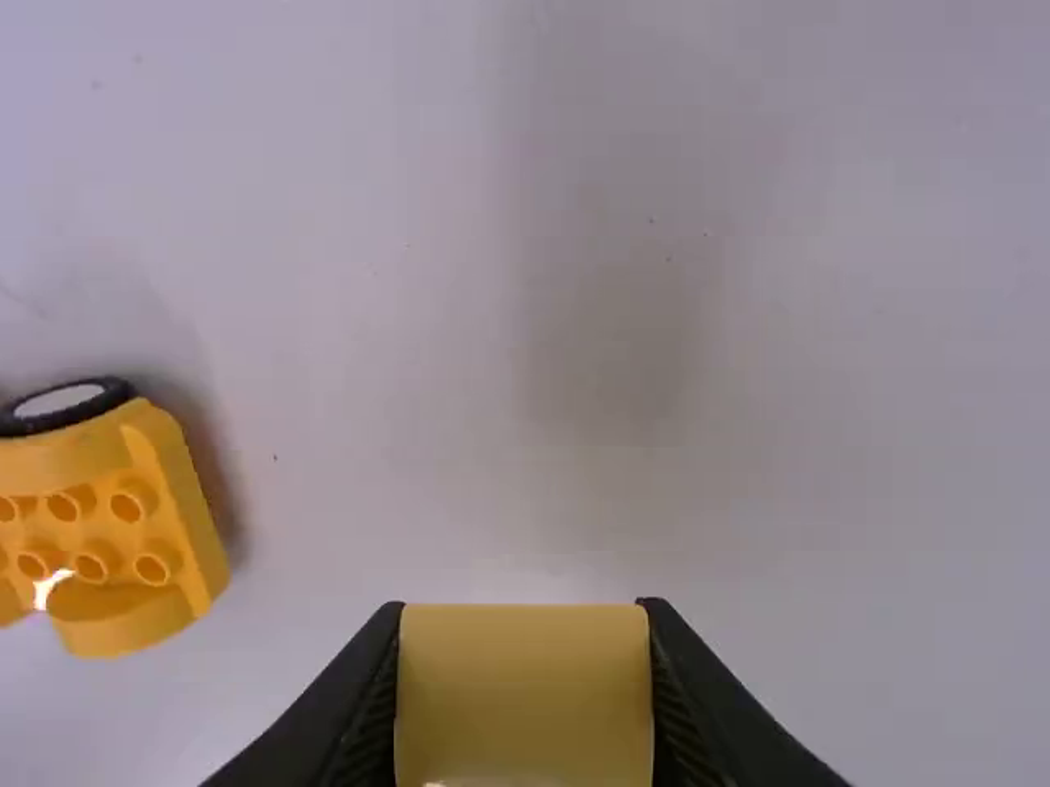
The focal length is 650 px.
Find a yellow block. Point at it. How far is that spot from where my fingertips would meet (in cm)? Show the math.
Where the fingertips would meet: pixel (531, 637), depth ≈ 9.5 cm
Yellow block: pixel (515, 696), depth ≈ 8.0 cm
Forward = object depth − fingertip depth = 8.0 − 9.5 = -1.5 cm
Right of the fingertips ≈ -0.2 cm
Down from the fingertips ≈ 0.2 cm
Distance = √(forward² + right² + down²) = √((-1.5)² + (-0.2)² + 0.2²) = 1.5 cm
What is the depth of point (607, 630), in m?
0.085
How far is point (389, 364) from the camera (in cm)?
13.8
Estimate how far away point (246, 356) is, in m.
0.142
